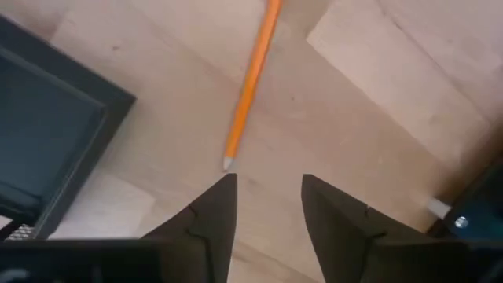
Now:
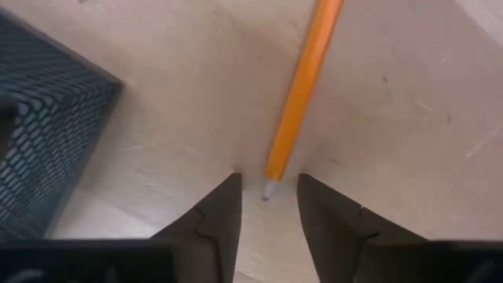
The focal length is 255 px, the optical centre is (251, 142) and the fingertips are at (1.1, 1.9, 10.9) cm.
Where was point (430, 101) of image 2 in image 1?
[319, 110]
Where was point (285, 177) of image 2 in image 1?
[237, 157]
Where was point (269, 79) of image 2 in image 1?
[226, 96]
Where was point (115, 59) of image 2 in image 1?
[132, 83]
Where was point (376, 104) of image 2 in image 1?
[289, 112]
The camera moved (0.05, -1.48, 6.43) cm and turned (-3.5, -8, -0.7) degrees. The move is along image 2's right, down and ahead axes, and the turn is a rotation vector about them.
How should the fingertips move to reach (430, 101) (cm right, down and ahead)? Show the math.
Same point in image 1: (319, 110)
Lens distortion: small
With the camera's turn undone = (319, 110) rotated by (3.5, 8, 0.7) degrees = (360, 93)
Shift in x = 360 - 430 = -70 px
Pixels from centre = 360 - 251 = 109 px
Depth = (focal length * move right - pixels from centre * move ahead) / shift = (255 * 0.05 - 109 * 6.43) / (-70) = (12.75 - 700.87) / (-70) = -688.12 / (-70) = 9.8 cm
Right of the camera = (x - centre x) * depth / focal length = (430 - 251) * 9.8 / 255 = 6.9 cm
Down from the camera = (y - centre y) * depth / focal length = (101 - 142) * 9.8 / 255 = -1.6 cm
From the fingertips = (right, down, depth) - fingertips = (6.9, -1.6, 9.8) - (1.1, 1.9, 10.9) = (5.8, -3.5, -1.1) cm
Between the fingers? no
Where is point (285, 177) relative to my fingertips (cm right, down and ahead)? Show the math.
Same point in image 1: (237, 157)
Lens distortion: small
With the camera's turn undone = (237, 157) rotated by (3.5, 8, 0.7) degrees = (273, 141)
Shift in y = 141 - 177 = -36 px
Pixels from centre = 141 - 142 = -1 px
Depth = (focal length * move down - pixels from centre * move ahead) / shift = (255 * (-1.48) - (-1) * 6.43) / (-36) = (-377.4 - (-6.43)) / (-36) = -370.97 / (-36) = 10.3 cm
Right of the camera = (x - centre x) * depth / focal length = (285 - 251) * 10.3 / 255 = 1.4 cm
Down from the camera = (y - centre y) * depth / focal length = (177 - 142) * 10.3 / 255 = 1.4 cm
From the fingertips = (right, down, depth) - fingertips = (1.4, 1.4, 10.3) - (1.1, 1.9, 10.9) = (0.3, -0.5, -0.6) cm
Between the fingers? yes
